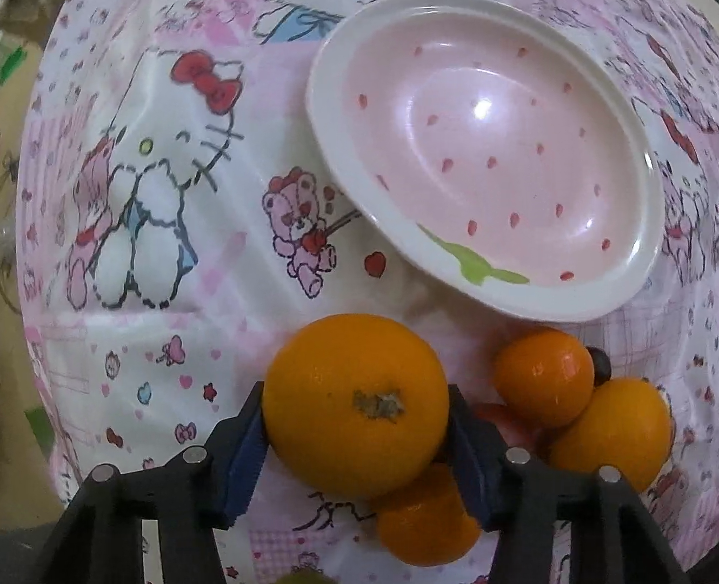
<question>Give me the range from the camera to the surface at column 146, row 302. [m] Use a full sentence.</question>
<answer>Along the camera's viewing axis, the surface at column 146, row 302 is 0.108m out.</answer>
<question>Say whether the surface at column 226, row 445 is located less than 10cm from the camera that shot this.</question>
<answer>Yes</answer>
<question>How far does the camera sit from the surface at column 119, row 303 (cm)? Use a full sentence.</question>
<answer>In this image, the depth of the surface at column 119, row 303 is roughly 10.8cm.</answer>
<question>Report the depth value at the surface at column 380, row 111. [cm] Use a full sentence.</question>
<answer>From where the picture was taken, the surface at column 380, row 111 is about 14.3cm away.</answer>
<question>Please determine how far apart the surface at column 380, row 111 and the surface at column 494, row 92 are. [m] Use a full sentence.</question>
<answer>The surface at column 380, row 111 and the surface at column 494, row 92 are 0.074m apart.</answer>
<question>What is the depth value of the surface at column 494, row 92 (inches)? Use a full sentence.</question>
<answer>The surface at column 494, row 92 lies at roughly 6.1in from the camera.</answer>
